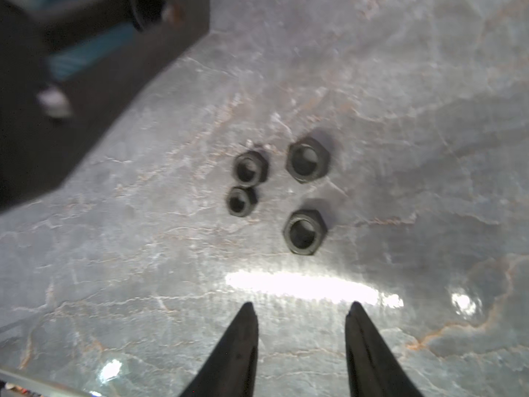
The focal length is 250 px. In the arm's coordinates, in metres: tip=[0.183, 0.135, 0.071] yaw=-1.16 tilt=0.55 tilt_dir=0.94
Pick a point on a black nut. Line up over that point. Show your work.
Black nut: at (305, 228)
Going straight down, the gripper lands at: (327, 267)
Gap right in the picture ≈ -0.013 m
Gap up in the picture ≈ 0.022 m
Picture right, in the arm's axes = (cos(yaw), sin(yaw)) = (cos(-1.16), sin(-1.16)) = (0.399, -0.917)
Picture up, in the arm's axes = (-sin(yaw), cos(yaw)) = (0.917, 0.399)
Move = gap right × picture right + gap up × picture up = -0.013 × (0.399, -0.917) + 0.022 × (0.917, 0.399) = (0.015, 0.021) m
Goal = tip + move = (0.183, 0.135) + (0.015, 0.021) = (0.198, 0.156) m
Distance to move = √(0.015² + 0.021²) = 0.026 m
Already lined up (within 0.02 m)? 0.026 ≥ 0.02, so no
